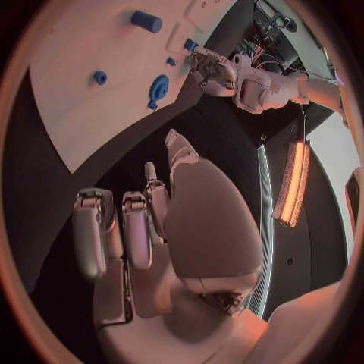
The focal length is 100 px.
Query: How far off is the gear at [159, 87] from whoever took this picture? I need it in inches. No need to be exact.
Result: 8
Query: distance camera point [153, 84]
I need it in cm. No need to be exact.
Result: 19
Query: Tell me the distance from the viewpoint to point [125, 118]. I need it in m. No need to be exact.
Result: 0.20
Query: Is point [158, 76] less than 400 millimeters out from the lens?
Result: Yes.
